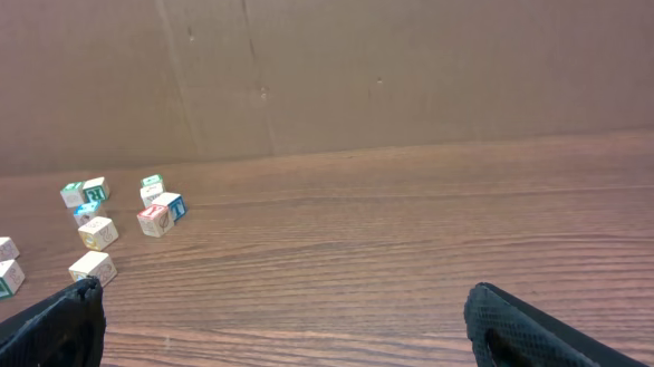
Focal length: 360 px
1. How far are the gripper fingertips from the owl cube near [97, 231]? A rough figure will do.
44 centimeters.
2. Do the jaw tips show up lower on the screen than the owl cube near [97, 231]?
Yes.
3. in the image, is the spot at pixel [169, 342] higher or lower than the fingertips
Lower.
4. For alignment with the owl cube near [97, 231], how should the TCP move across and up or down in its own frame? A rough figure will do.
25 centimeters to the left, 19 centimeters down.
